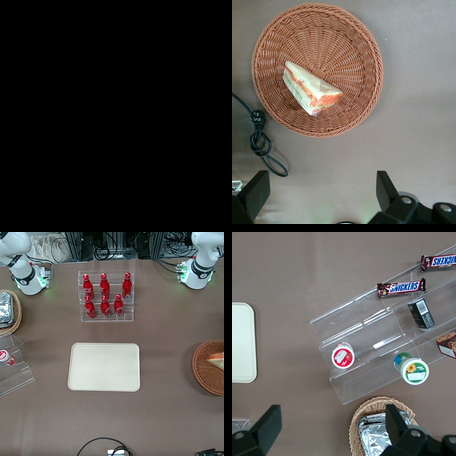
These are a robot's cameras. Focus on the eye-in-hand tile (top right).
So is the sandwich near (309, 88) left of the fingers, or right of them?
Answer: Left
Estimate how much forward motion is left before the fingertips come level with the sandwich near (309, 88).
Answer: 21.8 cm
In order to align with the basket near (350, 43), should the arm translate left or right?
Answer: Right
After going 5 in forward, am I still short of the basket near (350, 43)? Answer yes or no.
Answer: Yes
